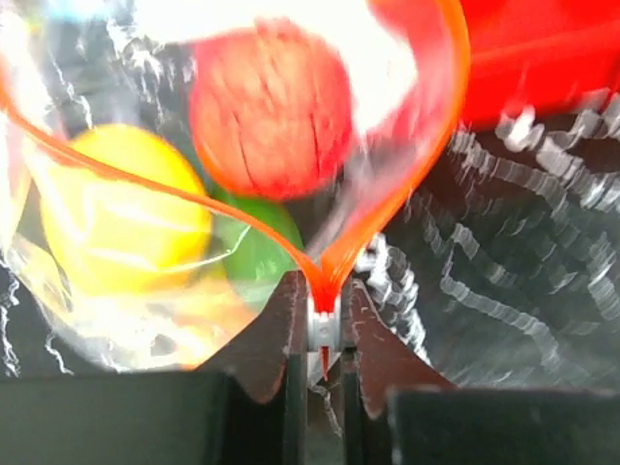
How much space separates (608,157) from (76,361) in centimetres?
34.5

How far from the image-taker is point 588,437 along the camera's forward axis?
0.106 feet

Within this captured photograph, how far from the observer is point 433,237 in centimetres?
30.7

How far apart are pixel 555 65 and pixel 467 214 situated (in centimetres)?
9.5

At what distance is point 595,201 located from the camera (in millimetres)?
293

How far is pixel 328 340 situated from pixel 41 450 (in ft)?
0.310

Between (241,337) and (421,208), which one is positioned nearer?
(241,337)

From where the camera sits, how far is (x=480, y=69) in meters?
0.261

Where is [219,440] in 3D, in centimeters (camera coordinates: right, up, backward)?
(-0.8, -1.9, -4.7)

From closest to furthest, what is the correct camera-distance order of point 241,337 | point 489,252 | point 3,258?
1. point 241,337
2. point 489,252
3. point 3,258

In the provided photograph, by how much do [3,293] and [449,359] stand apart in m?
0.294

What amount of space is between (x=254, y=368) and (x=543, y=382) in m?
0.221

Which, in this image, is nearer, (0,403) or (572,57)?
(0,403)

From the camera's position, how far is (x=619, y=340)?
26.1 centimetres

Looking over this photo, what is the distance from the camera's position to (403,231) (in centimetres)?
31.3

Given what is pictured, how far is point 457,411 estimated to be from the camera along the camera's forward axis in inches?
1.57

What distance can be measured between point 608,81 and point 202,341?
0.899 ft

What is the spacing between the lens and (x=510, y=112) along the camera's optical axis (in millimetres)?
325

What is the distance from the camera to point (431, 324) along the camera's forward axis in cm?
28.6

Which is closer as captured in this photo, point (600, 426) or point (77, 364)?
point (600, 426)

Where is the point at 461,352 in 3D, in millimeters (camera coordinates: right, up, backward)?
(81, -64, -276)

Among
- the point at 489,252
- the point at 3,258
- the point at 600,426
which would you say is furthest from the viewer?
the point at 3,258

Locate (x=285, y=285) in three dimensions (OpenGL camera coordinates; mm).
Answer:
(-7, -14, -144)
